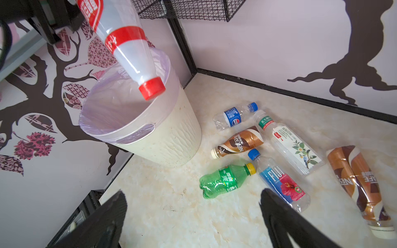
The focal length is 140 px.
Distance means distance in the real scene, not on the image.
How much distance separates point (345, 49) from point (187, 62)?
59.0cm

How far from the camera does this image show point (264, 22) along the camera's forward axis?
0.42 metres

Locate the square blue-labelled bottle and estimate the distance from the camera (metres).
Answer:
(279, 182), 0.341 metres

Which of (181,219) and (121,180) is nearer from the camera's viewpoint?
(181,219)

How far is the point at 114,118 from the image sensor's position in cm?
43.4

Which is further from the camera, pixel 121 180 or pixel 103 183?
pixel 103 183

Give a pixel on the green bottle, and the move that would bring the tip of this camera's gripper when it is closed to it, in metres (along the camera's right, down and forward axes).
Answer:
[225,180], offset (0.091, 0.110, 0.284)

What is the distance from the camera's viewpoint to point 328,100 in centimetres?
45.7

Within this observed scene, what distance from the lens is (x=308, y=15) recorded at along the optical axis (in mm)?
348

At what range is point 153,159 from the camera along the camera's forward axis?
424 millimetres

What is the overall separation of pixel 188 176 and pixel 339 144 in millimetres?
444

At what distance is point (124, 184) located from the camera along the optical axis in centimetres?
55.5

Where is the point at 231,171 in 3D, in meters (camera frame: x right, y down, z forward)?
(0.109, 0.141, 0.385)

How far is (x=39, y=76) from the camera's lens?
0.38 meters

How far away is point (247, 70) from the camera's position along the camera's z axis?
0.59 metres

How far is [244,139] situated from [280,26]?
323 mm

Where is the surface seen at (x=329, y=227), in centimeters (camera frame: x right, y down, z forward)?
(30.6, 22.9, 31.1)

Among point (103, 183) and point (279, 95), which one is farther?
point (103, 183)

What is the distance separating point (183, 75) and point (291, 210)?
0.76m
